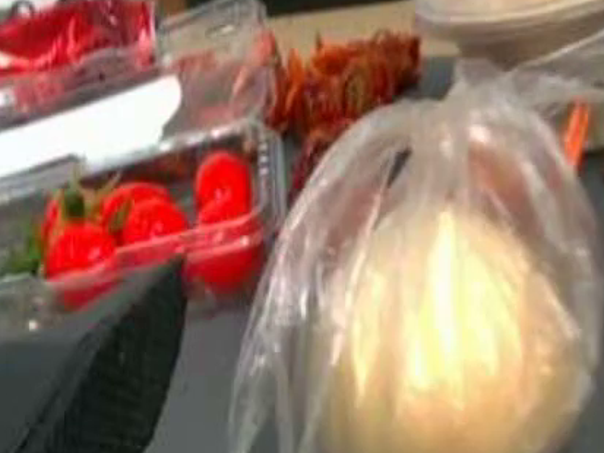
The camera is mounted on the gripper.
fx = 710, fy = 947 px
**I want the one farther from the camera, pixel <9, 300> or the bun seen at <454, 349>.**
pixel <9, 300>

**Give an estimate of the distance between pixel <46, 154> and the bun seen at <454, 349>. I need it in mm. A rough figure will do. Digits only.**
299

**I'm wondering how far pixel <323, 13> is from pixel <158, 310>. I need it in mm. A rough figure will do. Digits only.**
582

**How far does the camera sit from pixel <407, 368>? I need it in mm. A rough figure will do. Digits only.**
177

